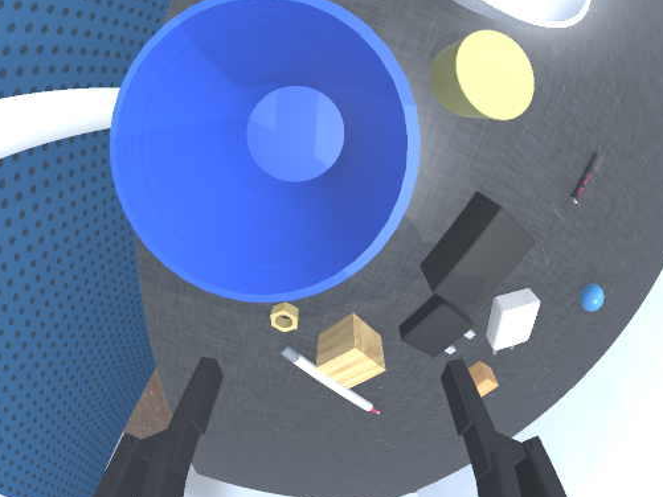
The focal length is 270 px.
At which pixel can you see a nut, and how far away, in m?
(285,321), 0.199 m

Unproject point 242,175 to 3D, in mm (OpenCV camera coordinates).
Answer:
(-45, -37, 128)

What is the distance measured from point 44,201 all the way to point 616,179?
685 mm

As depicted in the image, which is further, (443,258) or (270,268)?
(443,258)

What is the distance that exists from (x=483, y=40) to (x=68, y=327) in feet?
2.209

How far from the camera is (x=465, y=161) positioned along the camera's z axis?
0.471 ft

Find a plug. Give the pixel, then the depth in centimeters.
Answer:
(436, 327), 18.0 centimeters

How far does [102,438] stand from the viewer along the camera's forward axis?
16.35 inches

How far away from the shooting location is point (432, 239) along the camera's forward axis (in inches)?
6.62

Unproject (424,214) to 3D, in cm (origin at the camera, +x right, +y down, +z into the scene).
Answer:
(5.8, -2.1, 16.1)

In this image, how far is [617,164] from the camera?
128 millimetres

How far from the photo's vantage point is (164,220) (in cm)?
7.8

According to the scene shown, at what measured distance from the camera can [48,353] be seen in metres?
0.266

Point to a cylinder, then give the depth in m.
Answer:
(483, 77), 0.090 m

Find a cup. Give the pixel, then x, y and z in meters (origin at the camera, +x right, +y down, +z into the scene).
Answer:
(265, 146), at (-0.037, -0.057, 0.140)

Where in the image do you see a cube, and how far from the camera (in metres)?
[350, 352], 0.168 metres

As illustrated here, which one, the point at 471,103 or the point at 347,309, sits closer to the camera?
the point at 471,103

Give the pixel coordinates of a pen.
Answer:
(311,369)

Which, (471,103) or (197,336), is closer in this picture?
(471,103)

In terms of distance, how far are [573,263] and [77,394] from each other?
0.855m

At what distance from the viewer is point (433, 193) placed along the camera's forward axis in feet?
0.505

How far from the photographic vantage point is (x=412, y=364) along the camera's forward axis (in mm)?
226

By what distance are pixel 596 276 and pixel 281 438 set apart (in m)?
0.441
